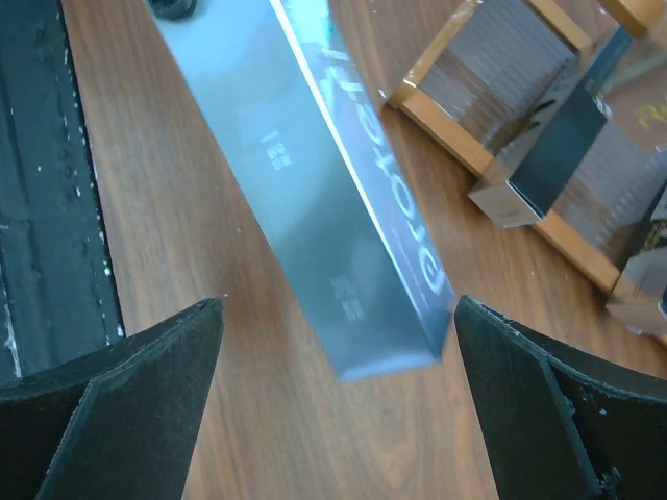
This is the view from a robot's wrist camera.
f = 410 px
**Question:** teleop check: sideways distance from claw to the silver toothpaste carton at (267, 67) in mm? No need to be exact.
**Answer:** Maybe 19 mm left.

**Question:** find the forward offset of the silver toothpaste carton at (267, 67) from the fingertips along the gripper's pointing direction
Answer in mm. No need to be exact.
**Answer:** 29 mm along the approach axis.

